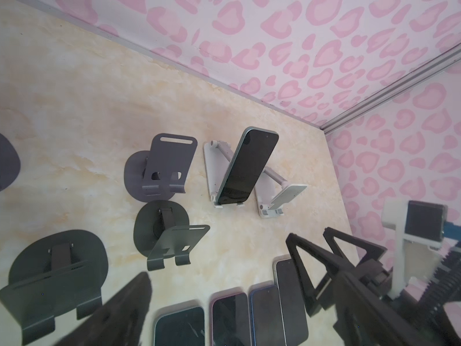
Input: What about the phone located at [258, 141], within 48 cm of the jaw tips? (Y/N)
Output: Y.
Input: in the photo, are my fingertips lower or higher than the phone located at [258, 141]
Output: Lower.
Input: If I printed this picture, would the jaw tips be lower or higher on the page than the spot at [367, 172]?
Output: Lower.
